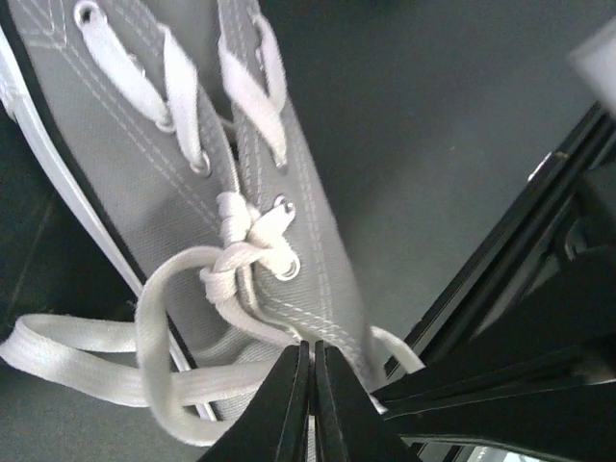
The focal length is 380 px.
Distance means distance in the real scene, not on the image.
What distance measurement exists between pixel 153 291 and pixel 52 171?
0.053m

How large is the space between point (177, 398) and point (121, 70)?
0.311 feet

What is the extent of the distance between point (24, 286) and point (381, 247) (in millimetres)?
161

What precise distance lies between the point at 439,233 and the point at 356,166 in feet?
0.245

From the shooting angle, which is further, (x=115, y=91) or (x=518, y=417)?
(x=115, y=91)

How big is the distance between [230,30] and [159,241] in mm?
68

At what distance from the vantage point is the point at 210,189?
0.408ft

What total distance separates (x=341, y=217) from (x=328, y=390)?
135mm

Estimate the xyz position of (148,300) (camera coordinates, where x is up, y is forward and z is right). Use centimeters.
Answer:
(-1.8, 10.1, -4.3)

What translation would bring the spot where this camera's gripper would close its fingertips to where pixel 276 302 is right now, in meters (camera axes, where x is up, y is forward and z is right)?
(0.014, 0.011, -0.010)

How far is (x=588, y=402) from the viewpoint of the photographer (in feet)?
0.255

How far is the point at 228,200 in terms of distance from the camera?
0.103 meters

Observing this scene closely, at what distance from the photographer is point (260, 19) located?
0.393 ft

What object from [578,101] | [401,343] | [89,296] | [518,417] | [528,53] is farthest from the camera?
[578,101]

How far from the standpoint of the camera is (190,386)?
0.363 feet

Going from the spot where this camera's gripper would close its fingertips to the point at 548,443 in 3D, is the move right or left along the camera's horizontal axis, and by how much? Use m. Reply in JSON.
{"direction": "right", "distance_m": 0.051}

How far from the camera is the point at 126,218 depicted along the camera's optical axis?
11.7 centimetres

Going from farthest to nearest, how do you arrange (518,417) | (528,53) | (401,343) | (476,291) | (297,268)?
(528,53), (476,291), (401,343), (297,268), (518,417)

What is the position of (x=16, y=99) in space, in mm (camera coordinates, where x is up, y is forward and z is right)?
(39, 110, -86)

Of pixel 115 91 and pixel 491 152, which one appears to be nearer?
pixel 115 91

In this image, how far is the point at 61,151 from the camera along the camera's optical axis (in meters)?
0.111

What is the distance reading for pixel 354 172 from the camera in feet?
0.663

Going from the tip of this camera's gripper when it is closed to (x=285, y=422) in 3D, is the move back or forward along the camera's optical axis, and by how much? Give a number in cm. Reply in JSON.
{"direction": "back", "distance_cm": 3.8}

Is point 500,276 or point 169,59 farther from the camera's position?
point 500,276

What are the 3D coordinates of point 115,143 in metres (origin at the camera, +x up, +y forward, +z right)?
(0.027, 0.114, -0.059)

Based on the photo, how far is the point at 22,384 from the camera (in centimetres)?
12.5

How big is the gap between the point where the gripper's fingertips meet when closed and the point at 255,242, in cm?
3.5
